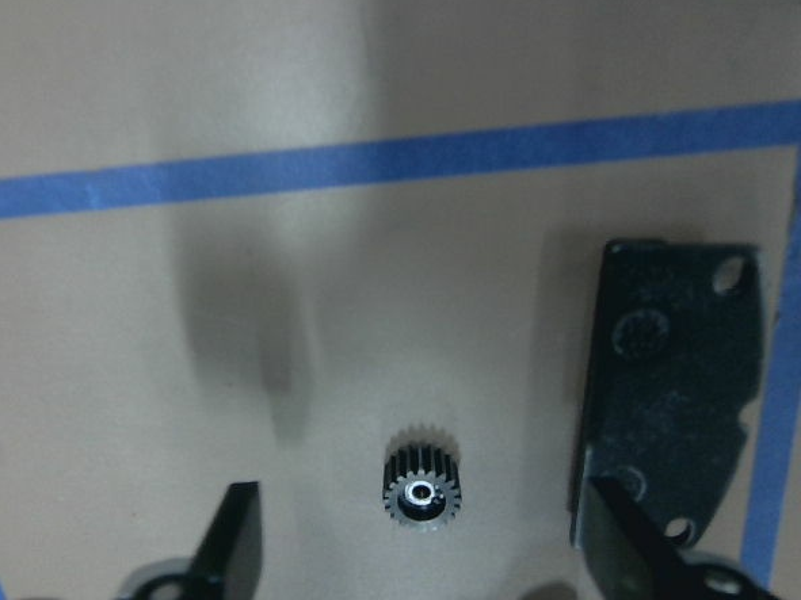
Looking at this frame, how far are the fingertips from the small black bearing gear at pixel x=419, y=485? Looks like 14 millimetres.
